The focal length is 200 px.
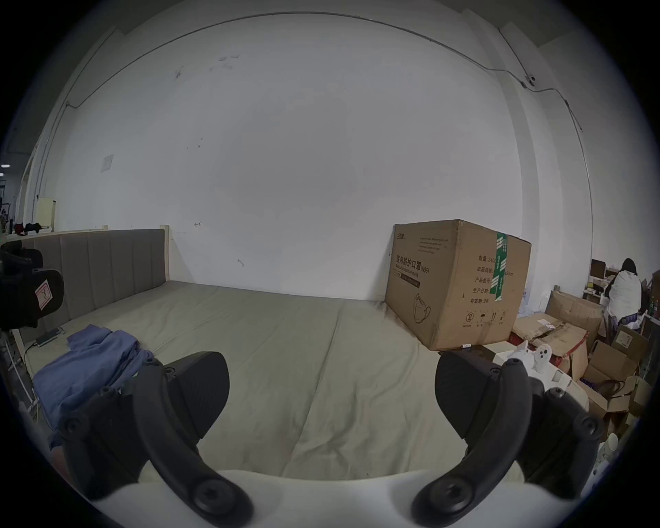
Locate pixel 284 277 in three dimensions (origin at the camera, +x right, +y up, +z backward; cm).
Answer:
(-27.3, -7.9, -114.9)

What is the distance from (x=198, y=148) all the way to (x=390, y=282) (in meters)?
1.54

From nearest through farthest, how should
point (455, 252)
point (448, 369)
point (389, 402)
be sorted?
point (448, 369) < point (389, 402) < point (455, 252)

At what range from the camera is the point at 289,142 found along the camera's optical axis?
102.0 centimetres

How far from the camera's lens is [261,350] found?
0.55 metres

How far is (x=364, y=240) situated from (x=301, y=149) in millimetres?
672

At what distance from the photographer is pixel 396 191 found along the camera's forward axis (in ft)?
3.64

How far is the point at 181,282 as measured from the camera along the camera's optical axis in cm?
103.4

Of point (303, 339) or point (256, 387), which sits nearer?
point (256, 387)

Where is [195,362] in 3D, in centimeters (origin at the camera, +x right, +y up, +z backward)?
(-5.5, -4.0, -6.1)

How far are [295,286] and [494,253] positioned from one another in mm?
1040

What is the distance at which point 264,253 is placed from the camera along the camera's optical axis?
1.12m

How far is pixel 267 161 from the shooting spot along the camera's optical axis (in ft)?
3.38

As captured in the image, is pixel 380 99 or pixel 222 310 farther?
pixel 380 99

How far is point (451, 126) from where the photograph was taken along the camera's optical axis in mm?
1035

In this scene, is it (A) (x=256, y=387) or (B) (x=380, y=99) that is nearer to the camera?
(A) (x=256, y=387)

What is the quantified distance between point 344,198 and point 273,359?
92.1 cm

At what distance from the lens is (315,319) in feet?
2.76

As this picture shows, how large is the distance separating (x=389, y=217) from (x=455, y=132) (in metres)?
0.92

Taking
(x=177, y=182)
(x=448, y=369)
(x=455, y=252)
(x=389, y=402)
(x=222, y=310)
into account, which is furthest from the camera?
(x=177, y=182)

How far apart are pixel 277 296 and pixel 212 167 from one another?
92.5 cm

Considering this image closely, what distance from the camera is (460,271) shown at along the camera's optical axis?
586 mm

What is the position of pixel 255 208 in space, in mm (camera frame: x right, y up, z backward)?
(-437, 328, -1072)
